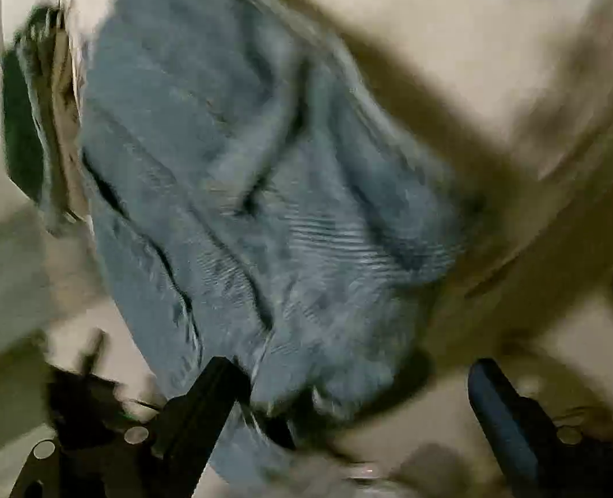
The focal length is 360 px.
- distance from camera to the spot at (179, 413)?
[1] 14.3 cm
[2] 8.3 cm
- 2
- What is the distance between the camera and the spot at (502, 400)?
[1] 7.1 cm
[2] 3.7 cm
- 1
- Which lies at a shorter distance from the camera: the spot at (78, 330) or the spot at (544, 429)?
[1] the spot at (544, 429)
[2] the spot at (78, 330)
- 1
- how far away is the spot at (572, 446) from the camera in this shot
[1] 3.6 cm
[2] 5.0 cm
[3] 2.5 cm
- 2
- How far apart, point to point, are the spot at (179, 413) and the spot at (78, 330)?
[1] 187.4 cm
[2] 397.7 cm
[3] 41.6 cm
[4] 88.3 cm
- 1
- Compute the depth of the spot at (570, 441) in camera coordinates.
[1] 5.2 cm
[2] 3.5 cm
- 1
